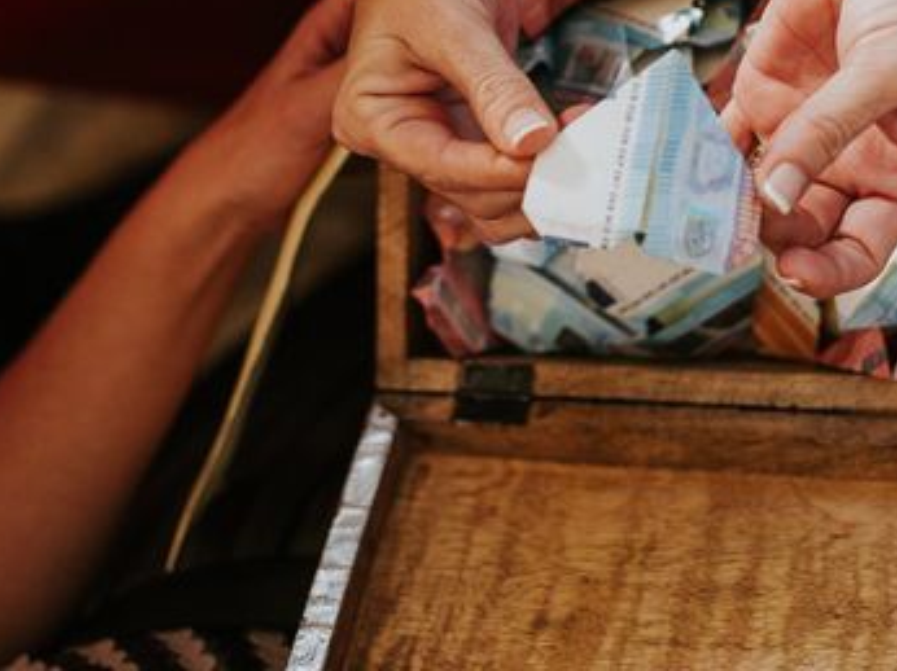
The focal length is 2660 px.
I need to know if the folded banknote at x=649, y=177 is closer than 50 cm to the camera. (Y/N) N.
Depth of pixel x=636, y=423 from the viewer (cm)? 104.7 cm.
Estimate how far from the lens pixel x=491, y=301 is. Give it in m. 1.091 m.
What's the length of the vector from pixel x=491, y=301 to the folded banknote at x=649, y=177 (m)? 0.183 m.
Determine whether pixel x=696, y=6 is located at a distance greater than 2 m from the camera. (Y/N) N.
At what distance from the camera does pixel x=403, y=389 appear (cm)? 107.6 cm.
